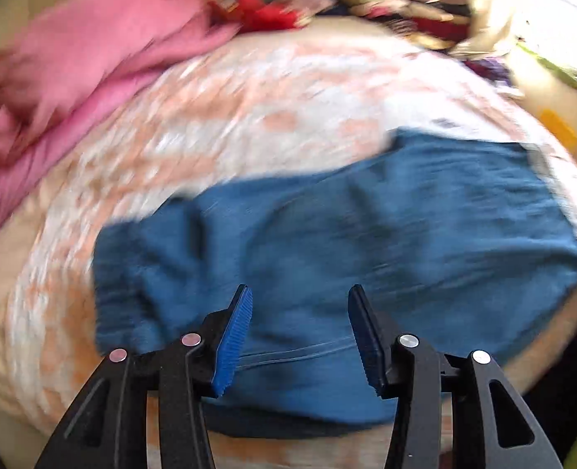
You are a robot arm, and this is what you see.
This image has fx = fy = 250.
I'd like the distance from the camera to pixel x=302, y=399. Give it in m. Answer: 0.109 m
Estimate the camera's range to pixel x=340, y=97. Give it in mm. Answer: 316 mm
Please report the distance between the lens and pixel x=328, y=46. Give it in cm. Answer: 50.2 cm
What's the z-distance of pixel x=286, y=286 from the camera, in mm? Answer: 149 mm
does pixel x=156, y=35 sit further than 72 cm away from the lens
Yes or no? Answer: no
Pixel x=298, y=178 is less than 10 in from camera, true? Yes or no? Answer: yes
